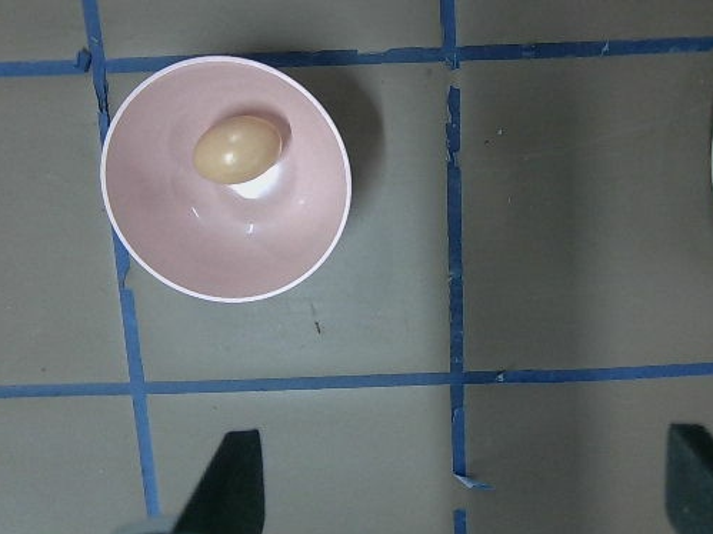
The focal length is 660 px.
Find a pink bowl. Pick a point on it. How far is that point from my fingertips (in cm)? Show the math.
Where the fingertips would meet: at (459, 444), depth: about 16.0 cm
Pink bowl: at (222, 242), depth: about 45.1 cm
Forward = object depth - fingertip depth = 45.1 - 16.0 = 29.1 cm
Right of the fingertips: about -14.0 cm
Down from the fingertips: about -3.3 cm
Straight-line distance = sqrt(forward^2 + right^2 + down^2) = sqrt(29.1^2 + (-14.0)^2 + (-3.3)^2) = 32.5 cm
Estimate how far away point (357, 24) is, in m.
0.442
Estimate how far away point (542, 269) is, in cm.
47.7
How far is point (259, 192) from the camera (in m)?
0.457
